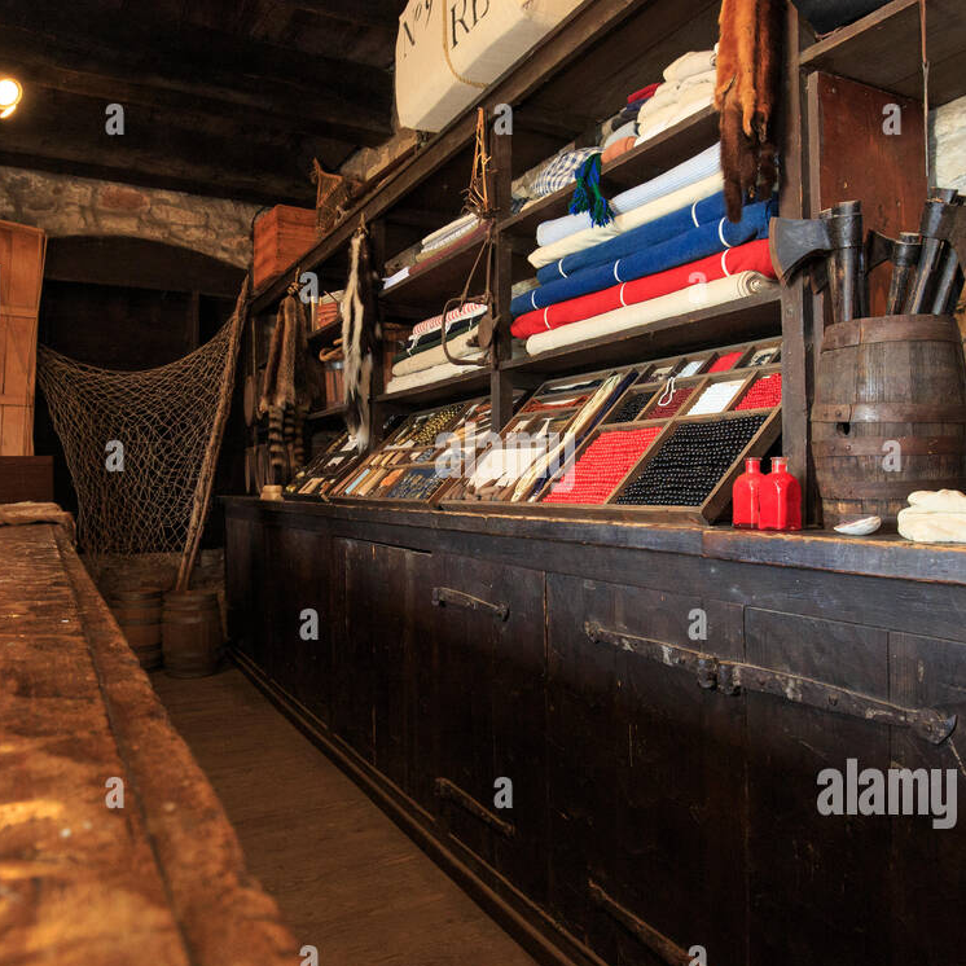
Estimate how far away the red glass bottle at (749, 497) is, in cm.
168.8
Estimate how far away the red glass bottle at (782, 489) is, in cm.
159.7
